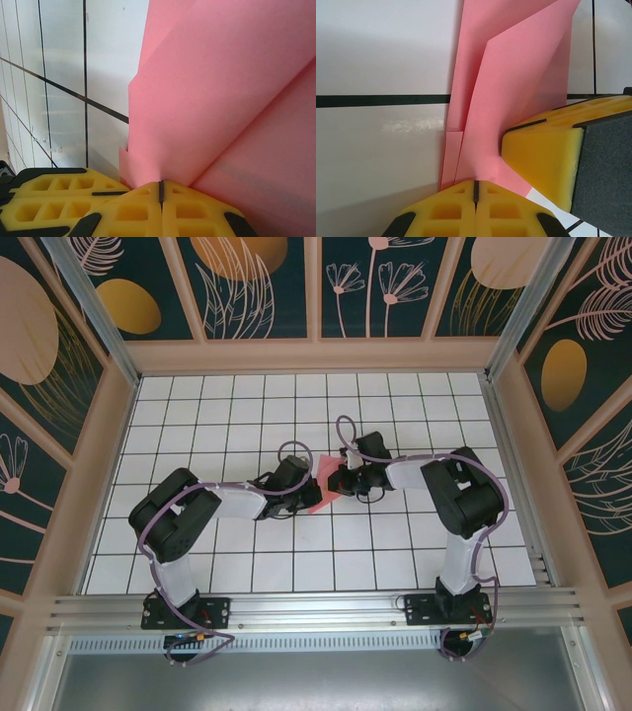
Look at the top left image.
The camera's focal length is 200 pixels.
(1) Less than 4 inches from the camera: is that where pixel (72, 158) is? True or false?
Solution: false
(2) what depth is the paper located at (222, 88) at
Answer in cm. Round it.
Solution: Maybe 6 centimetres.
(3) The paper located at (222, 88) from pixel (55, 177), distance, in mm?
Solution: Straight line: 108 millimetres.
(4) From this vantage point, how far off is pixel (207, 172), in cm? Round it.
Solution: 8 centimetres.
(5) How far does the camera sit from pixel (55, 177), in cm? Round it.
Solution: I'd estimate 12 centimetres.
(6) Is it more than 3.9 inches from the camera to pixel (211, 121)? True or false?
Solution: false
